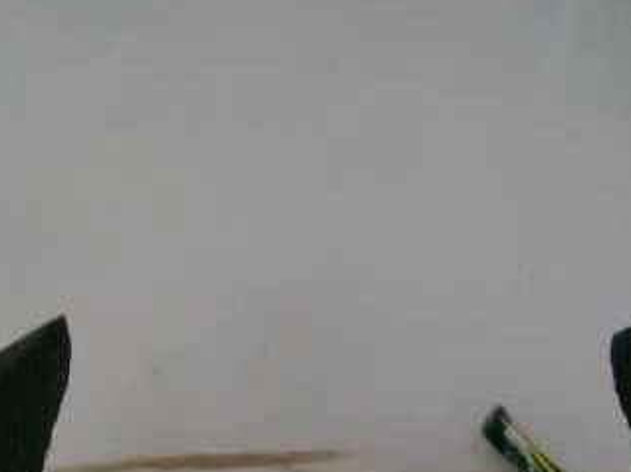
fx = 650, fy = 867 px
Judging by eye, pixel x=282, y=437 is 0.209 m from the camera.
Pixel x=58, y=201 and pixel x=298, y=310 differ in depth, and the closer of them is pixel x=298, y=310.
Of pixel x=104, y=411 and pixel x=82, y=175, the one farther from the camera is pixel x=82, y=175.
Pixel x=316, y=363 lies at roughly 0.224 m from the camera.
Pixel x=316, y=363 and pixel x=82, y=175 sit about 0.147 m from each other.
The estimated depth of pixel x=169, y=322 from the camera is 0.244 m.
